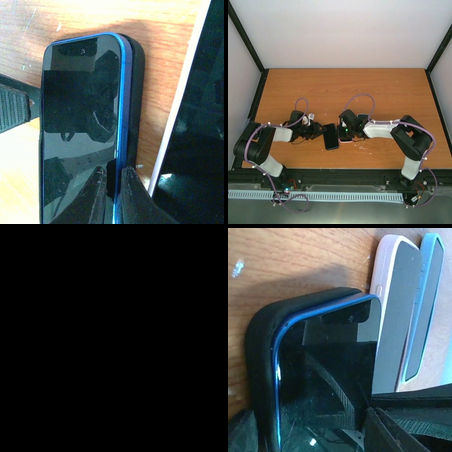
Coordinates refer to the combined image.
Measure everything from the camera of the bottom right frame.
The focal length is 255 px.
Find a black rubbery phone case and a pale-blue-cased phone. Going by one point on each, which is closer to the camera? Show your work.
Black rubbery phone case: pixel (258, 363), depth ≈ 8.4 cm
Pale-blue-cased phone: pixel (427, 299), depth ≈ 26.3 cm
Depths: 8.4 < 26.3
Answer: black rubbery phone case
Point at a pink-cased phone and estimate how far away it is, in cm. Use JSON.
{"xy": [397, 304], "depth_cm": 17.6}
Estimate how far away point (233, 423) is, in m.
0.078
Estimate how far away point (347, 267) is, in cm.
13.6
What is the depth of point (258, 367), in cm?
8.4
